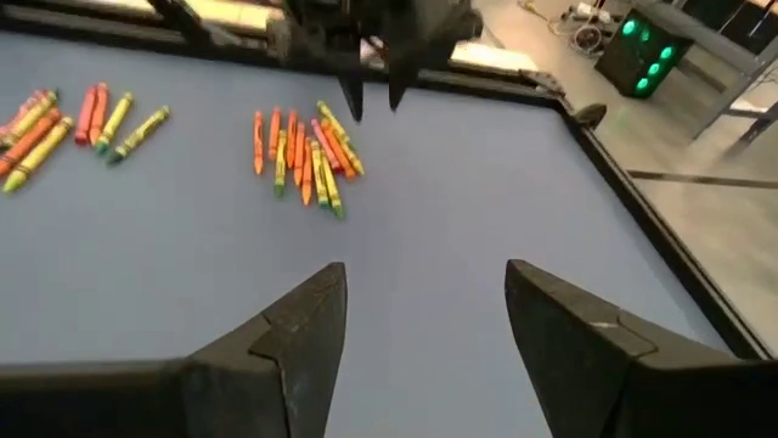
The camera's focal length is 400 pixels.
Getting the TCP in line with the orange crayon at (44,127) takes 308mm to the left and 8mm up.
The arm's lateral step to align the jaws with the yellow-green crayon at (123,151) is 241mm to the left.
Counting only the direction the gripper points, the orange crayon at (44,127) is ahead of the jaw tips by 248mm.
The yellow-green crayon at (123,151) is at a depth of 341mm.
